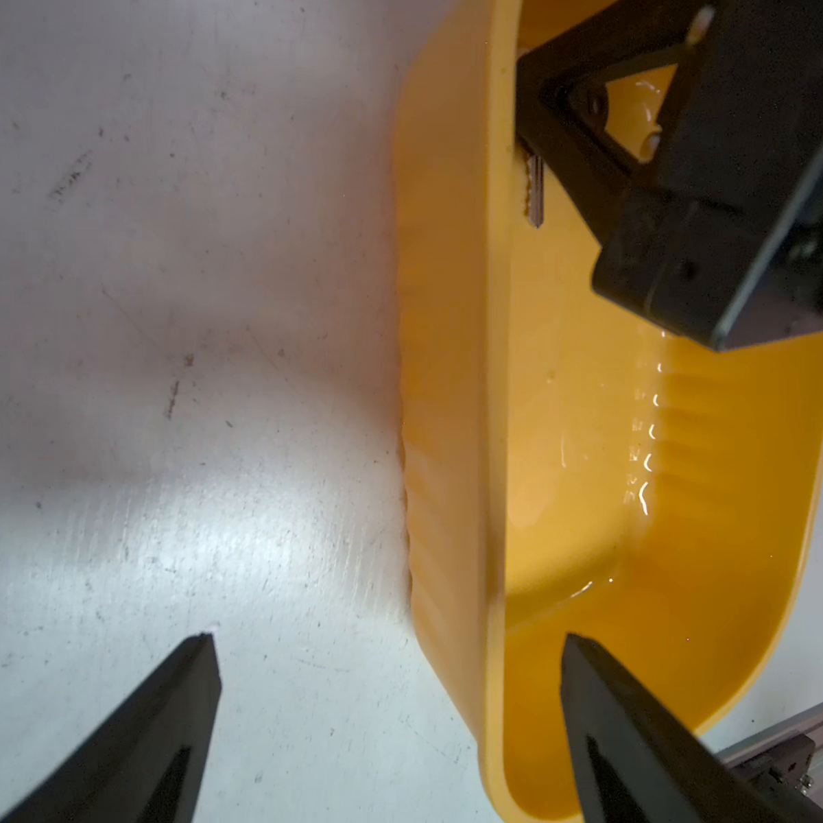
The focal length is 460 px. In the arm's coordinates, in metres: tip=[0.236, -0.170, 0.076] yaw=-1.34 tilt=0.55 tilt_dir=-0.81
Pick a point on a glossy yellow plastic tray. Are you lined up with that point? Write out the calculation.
Glossy yellow plastic tray: at (614, 458)
Spot straight below the gripper: (292, 531)
Gap right in the picture ≈ 0.154 m
Gap up in the picture ≈ 0.002 m
Picture right, in the arm's axes = (cos(yaw), sin(yaw)) = (cos(-1.34), sin(-1.34)) = (0.229, -0.973)
Picture up, in the arm's axes = (-sin(yaw), cos(yaw)) = (0.973, 0.229)
Move = gap right × picture right + gap up × picture up = 0.154 × (0.229, -0.973) + 0.002 × (0.973, 0.229) = (0.037, -0.149) m
Goal = tip + move = (0.236, -0.170) + (0.037, -0.149) = (0.273, -0.319) m
Length of the move = √(0.037² + (-0.149)²) = 0.154 m
Lined up (within 0.02 m)? 0.154 ≥ 0.02, so no
